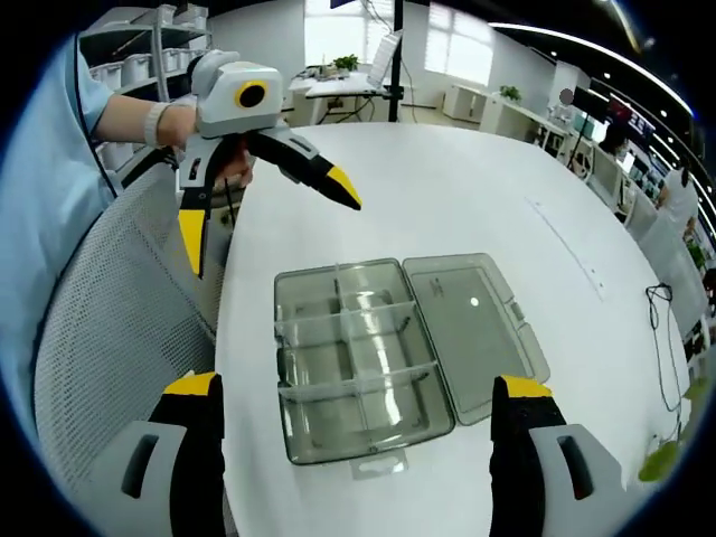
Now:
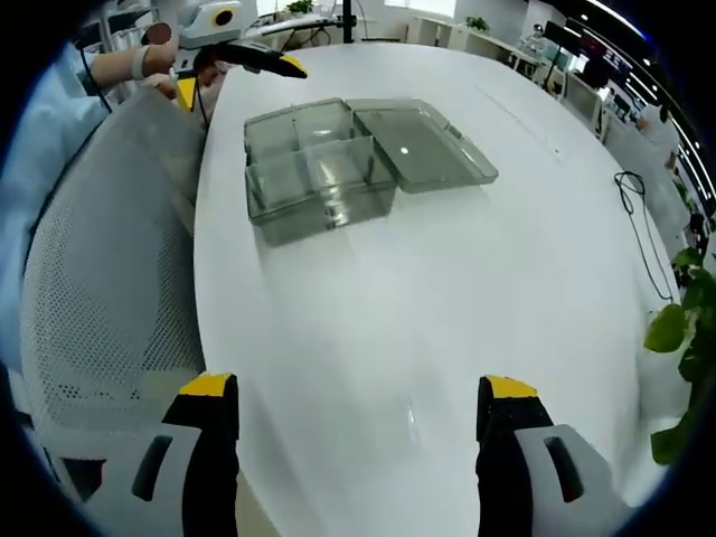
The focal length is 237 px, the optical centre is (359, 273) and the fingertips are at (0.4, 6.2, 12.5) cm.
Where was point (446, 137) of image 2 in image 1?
[507, 316]
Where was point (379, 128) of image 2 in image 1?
[437, 309]
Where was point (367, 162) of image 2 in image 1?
[419, 370]
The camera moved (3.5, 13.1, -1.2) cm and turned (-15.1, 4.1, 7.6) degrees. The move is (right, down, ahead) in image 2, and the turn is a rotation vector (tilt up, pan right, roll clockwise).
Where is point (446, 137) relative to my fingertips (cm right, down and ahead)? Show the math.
In image 1: (507, 316)
Lens distortion: too large to triangulate
Estimated depth ≈ 22.8 cm
Right of the camera ≈ 10.2 cm
Down from the camera ≈ -15.8 cm
From the fingertips = (right, down, depth) - fingertips = (10.2, -15.8, 22.8) - (0.4, 6.2, 12.5) = (9.8, -22.0, 10.3) cm
Is that point where the fingertips would close? no
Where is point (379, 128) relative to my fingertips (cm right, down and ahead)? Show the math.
In image 1: (437, 309)
Lens distortion: too large to triangulate
Estimated depth ≈ 22.5 cm
Right of the camera ≈ 2.3 cm
Down from the camera ≈ -16.0 cm
From the fingertips = (right, down, depth) - fingertips = (2.3, -16.0, 22.5) - (0.4, 6.2, 12.5) = (1.9, -22.2, 10.0) cm
Is that point where the fingertips would close? no
